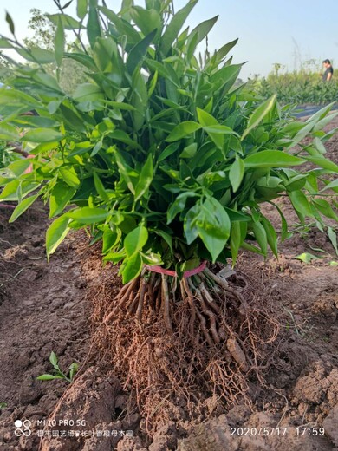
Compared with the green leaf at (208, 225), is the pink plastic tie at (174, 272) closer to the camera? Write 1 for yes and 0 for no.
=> 0
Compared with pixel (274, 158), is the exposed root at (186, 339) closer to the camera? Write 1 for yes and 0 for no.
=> 0
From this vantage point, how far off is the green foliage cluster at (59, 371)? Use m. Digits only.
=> 1.155
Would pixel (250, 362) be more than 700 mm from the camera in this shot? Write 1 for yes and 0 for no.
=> 1
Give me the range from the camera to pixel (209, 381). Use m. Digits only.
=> 1.051
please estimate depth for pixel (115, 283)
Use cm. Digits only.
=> 118.3
